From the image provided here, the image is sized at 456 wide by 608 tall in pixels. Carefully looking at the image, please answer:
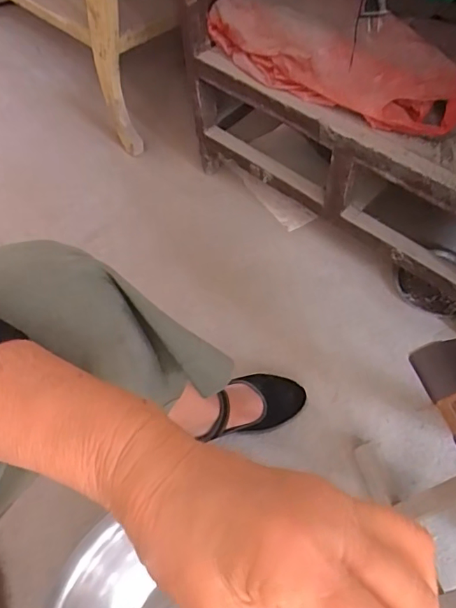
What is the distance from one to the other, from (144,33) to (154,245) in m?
0.410

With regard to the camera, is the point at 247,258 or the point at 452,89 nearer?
the point at 452,89

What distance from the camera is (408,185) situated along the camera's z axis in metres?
0.659

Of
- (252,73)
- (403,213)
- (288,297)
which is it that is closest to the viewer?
(252,73)

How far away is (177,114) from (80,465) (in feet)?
3.456

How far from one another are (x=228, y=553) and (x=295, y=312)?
66.3cm

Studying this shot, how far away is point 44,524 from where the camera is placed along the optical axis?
65.9 centimetres

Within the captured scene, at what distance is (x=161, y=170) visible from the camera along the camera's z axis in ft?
3.360

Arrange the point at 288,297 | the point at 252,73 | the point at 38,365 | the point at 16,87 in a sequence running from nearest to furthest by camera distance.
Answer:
the point at 38,365
the point at 252,73
the point at 288,297
the point at 16,87

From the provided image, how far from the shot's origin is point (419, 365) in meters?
0.449

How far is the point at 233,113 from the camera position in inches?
37.56

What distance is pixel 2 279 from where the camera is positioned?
291mm

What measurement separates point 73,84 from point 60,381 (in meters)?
1.129

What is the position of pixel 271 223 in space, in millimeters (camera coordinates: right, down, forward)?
(81, -151, 929)

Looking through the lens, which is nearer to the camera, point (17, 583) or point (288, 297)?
point (17, 583)

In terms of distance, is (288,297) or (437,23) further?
(288,297)

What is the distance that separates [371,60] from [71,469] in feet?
2.131

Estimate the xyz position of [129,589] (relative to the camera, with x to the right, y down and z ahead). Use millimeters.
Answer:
(-117, 340, 599)

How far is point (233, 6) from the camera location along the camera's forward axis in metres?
0.737

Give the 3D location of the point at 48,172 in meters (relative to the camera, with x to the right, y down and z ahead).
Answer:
(-0.385, -0.281, 1.052)

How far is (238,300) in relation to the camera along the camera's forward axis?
832 mm

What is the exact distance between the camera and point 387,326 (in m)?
0.811

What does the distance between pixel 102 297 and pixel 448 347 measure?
0.314 meters
